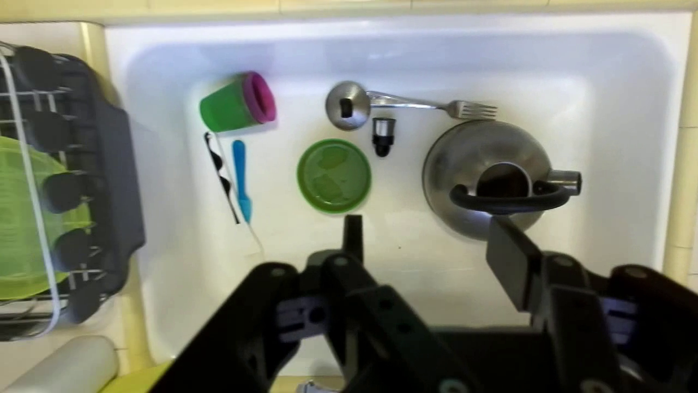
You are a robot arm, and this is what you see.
How wide do my fingers need to spread to hold the green bowl?
1) 11.9 cm
2) 20.4 cm
1
For the kettle and the sink, which is farther from the camera?
1) the kettle
2) the sink
2
What is the direct line distance between the green bowl at (x=334, y=176) and the fork at (x=420, y=103)?
1) 18.1 cm
2) 8.7 cm
1
